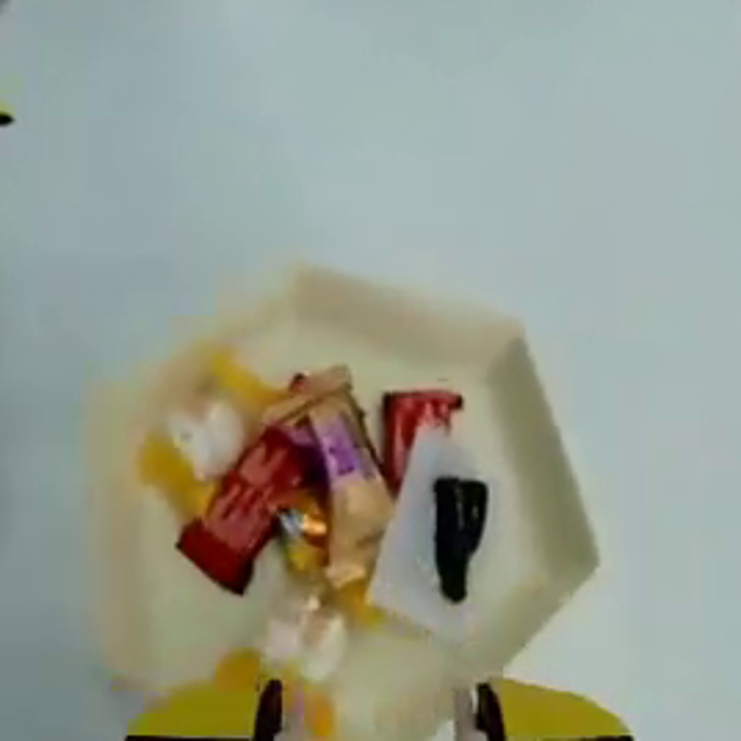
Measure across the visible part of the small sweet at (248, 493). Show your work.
Physical size ≈ 6.8 cm
Edge pixels: (206, 574), (281, 432)
Size in pixels = √((281 − 206)² + (574 − 432)²) = 161 px
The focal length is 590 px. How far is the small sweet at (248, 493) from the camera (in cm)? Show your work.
Distance = focal length × physical size / size in pixels = 590 × 6.8 / 161 = 24.9 cm
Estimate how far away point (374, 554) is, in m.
0.217
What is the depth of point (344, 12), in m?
0.456
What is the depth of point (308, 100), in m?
0.383
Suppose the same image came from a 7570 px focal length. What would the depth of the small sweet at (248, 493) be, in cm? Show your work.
Distance = focal length × physical size / size in pixels = 7570 × 6.8 / 161 = 319.7 cm
